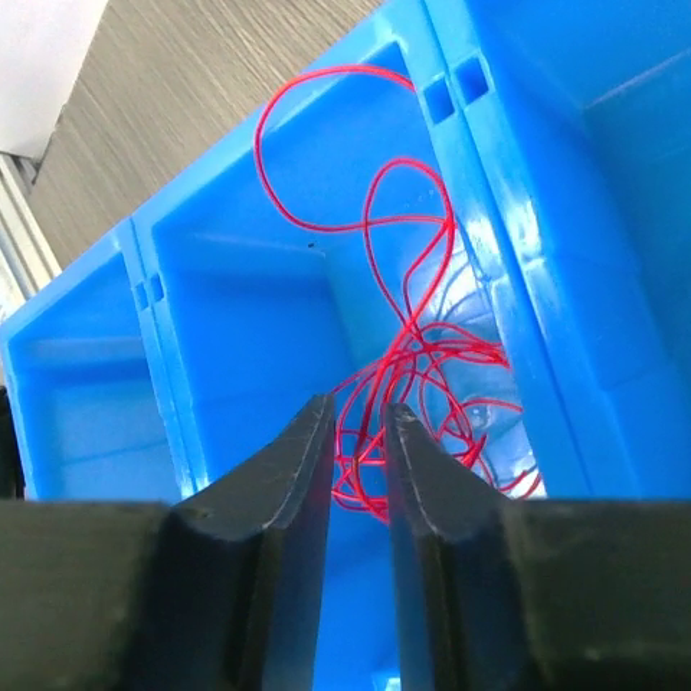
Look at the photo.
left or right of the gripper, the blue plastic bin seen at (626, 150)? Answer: right
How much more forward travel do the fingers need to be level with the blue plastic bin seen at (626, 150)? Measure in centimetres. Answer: 12
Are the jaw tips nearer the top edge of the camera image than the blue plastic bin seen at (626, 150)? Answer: no
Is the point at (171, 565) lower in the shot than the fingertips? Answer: yes
